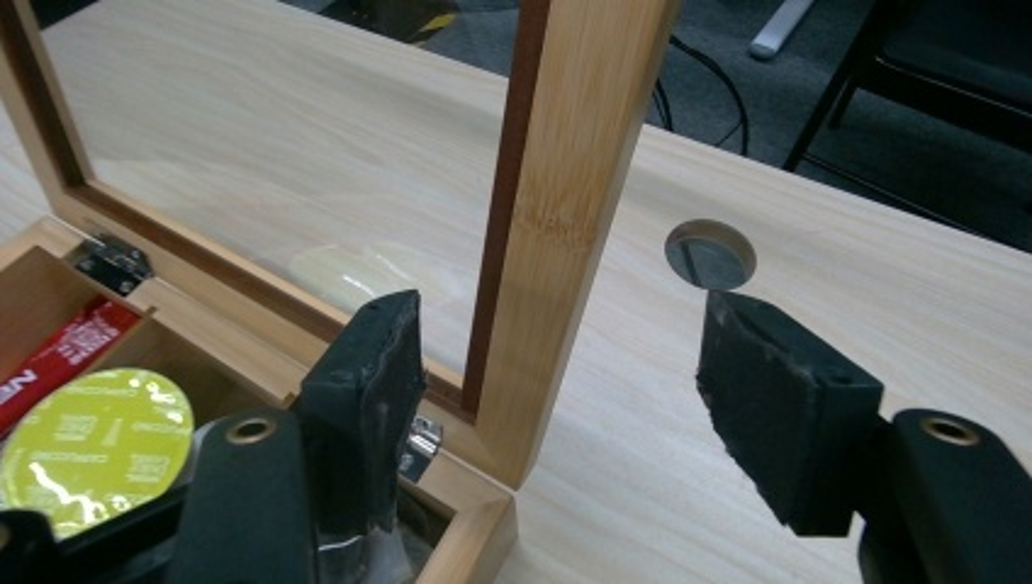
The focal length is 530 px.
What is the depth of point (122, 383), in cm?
17.9
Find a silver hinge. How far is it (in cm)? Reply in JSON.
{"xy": [108, 261], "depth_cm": 21.1}
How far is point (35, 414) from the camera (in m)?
0.170
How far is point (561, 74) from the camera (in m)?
0.090
